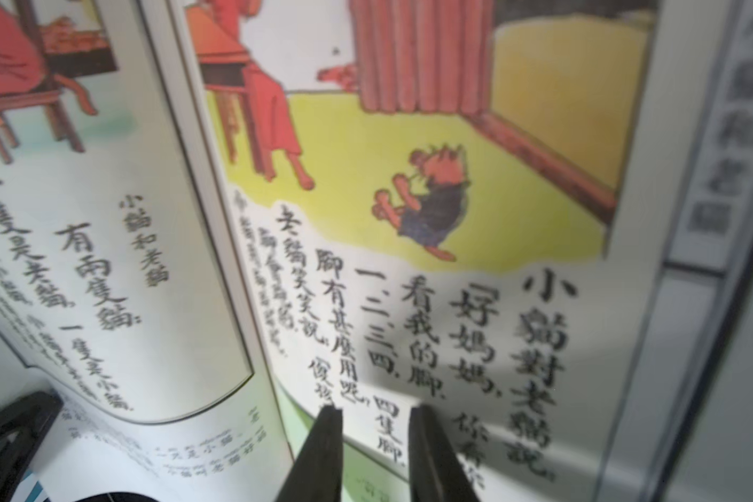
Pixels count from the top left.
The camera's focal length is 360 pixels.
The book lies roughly 0.07 m from the fingertips.
